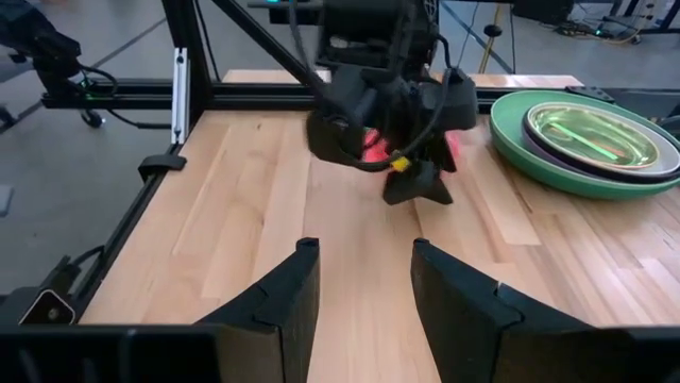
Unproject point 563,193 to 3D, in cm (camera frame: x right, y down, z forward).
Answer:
(30.0, -0.2, 45.6)

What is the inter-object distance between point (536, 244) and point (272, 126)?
414mm

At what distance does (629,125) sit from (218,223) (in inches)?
23.33

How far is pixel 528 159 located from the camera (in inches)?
17.38

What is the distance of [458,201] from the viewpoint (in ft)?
1.441

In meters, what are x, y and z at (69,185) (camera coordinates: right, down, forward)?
(-1.362, -0.046, 1.732)

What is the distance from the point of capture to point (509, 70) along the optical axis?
3027mm

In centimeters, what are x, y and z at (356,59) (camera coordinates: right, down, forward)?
(1.6, -11.9, 30.4)

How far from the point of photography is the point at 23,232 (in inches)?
58.68

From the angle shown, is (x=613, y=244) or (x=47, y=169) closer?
(x=613, y=244)

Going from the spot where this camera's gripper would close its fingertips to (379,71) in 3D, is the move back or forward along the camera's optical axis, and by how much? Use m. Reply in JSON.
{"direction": "forward", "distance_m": 0.194}

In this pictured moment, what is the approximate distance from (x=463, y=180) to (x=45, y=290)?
0.462 m

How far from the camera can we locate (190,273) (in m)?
0.349

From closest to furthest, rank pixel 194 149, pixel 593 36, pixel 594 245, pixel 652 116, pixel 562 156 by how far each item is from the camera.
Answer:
pixel 594 245 < pixel 562 156 < pixel 194 149 < pixel 652 116 < pixel 593 36

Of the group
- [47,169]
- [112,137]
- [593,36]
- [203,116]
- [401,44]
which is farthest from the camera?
[593,36]

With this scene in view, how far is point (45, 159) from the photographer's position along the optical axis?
1.895 metres

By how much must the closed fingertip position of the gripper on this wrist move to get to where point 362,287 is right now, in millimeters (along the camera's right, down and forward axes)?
(14, 73, 231)

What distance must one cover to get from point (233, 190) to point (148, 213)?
0.102 meters

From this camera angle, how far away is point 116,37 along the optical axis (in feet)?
10.275

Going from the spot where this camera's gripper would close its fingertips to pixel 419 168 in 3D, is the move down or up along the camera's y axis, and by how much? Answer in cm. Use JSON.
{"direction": "up", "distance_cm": 4.4}

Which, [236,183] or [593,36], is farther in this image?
[593,36]

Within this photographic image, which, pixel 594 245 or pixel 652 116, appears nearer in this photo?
pixel 594 245

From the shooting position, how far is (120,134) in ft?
6.858

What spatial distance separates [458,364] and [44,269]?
1763 mm

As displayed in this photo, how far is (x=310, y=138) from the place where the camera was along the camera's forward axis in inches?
12.35

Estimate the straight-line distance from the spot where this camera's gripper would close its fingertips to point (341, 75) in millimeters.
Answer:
222
